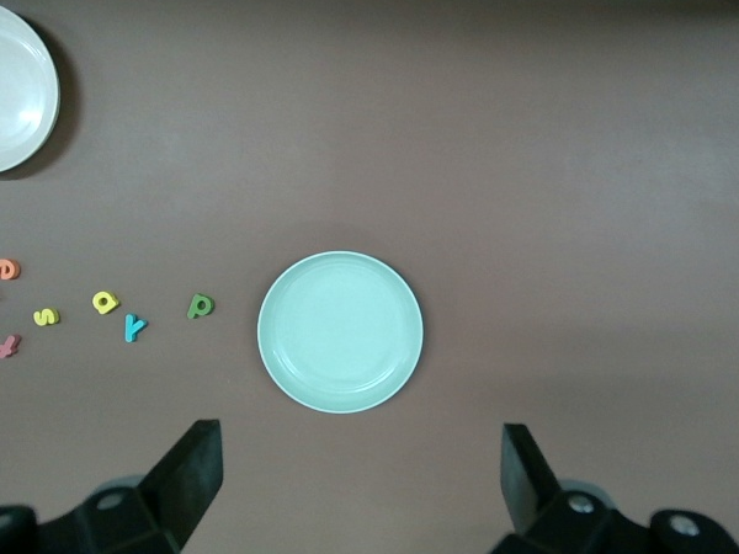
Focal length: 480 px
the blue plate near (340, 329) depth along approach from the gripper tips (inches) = 17
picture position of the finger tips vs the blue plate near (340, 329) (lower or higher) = lower
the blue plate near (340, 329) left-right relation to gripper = left
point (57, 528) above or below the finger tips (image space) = below
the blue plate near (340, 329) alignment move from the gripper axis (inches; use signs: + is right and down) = (-2, 3)
